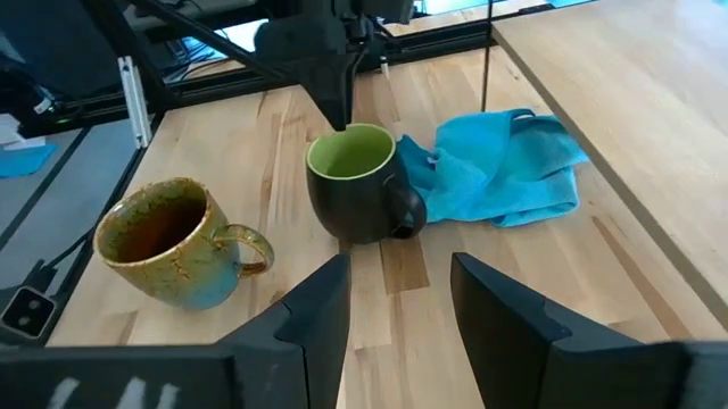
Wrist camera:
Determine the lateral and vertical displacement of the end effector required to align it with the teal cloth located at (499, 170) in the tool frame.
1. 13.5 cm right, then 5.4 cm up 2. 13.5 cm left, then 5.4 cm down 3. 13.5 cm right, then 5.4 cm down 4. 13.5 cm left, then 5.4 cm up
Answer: 3
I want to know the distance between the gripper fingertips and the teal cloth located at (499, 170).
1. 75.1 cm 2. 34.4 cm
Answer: 2
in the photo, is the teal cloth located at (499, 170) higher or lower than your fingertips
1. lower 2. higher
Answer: 2
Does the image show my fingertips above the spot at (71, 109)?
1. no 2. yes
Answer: 1
